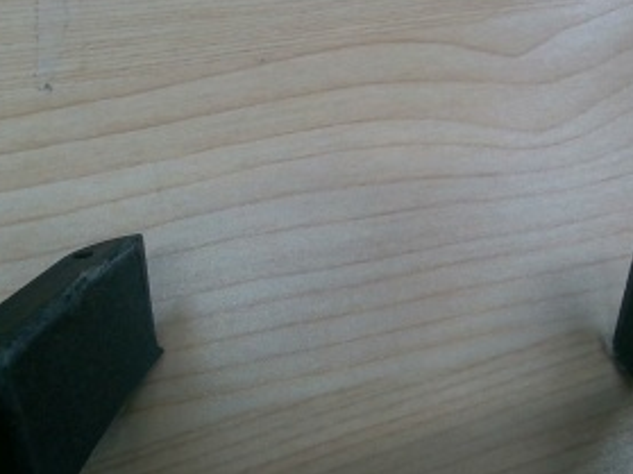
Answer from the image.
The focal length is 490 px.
Q1. Checking: how far is point (255,248) from my camera right now, in mm? A rough figure will do. Digits only.
A1. 108

Q2. which one is more distant point (110,212) or point (203,429)
A2. point (110,212)

Q3. What's the length of the vector from point (110,212) to point (611,259), in mm? A rough figure will do. Digits only.
A3. 112

Q4. Relative to point (611,259), how far back does point (522,94) sit, in mm? A rough figure will do. Digits only.
A4. 20

Q5. Quick one: depth of point (463,109), in mm? A rough figure will do. Digits only.
A5. 123

Q6. Depth estimate for point (477,159), please. (Unit: mm) A rough figure will do. Digits only.
A6. 116

Q7. Find the real distance, not the image one, between point (463,109) and point (255,248). (Unit: mm) A rough figure will do. Digits only.
A7. 63

